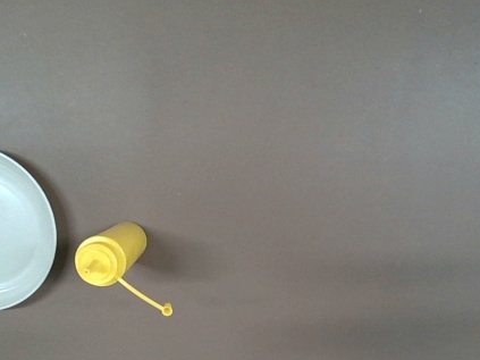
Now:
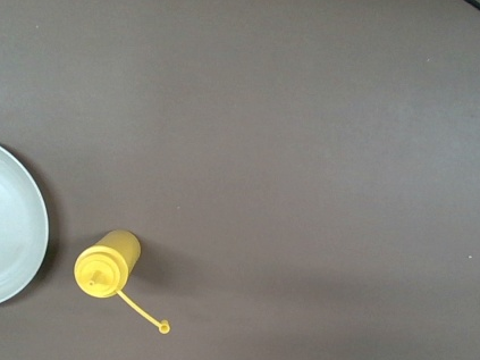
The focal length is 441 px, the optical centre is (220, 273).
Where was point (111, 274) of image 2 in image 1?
[108, 262]
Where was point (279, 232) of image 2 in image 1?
[282, 207]
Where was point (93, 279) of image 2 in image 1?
[89, 268]
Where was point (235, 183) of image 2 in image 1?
[232, 163]
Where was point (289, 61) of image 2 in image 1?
[273, 33]
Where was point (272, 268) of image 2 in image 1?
[279, 245]
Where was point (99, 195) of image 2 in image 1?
[101, 190]
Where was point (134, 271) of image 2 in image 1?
[140, 261]
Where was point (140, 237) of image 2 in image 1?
[145, 228]
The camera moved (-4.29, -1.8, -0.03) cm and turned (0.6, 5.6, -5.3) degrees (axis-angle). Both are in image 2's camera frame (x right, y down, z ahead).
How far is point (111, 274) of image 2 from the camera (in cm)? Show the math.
Match in image 1: (108, 262)
Lens distortion: small
Without the rotation = (108, 262) rotated by (-0.6, -5.6, 5.3) degrees = (62, 254)
Shift in x = 62 - 111 = -49 px
Pixels from centre = 62 - 220 = -158 px
Depth = (focal length * move right - pixels from centre * move ahead) / shift = (441 * (-4.29) - (-158) * (-0.03)) / (-49) = (-1891.89 - 4.74) / (-49) = -1896.63 / (-49) = 38.7 cm
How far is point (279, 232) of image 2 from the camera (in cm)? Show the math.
Match in image 1: (282, 207)
Lens distortion: small
Without the rotation = (282, 207) rotated by (-0.6, -5.6, 5.3) degrees = (244, 216)
Shift in x = 244 - 279 = -35 px
Pixels from centre = 244 - 220 = 24 px
Depth = (focal length * move right - pixels from centre * move ahead) / shift = (441 * (-4.29) - 24 * (-0.03)) / (-35) = (-1891.89 - (-0.72)) / (-35) = -1891.17 / (-35) = 54.0 cm
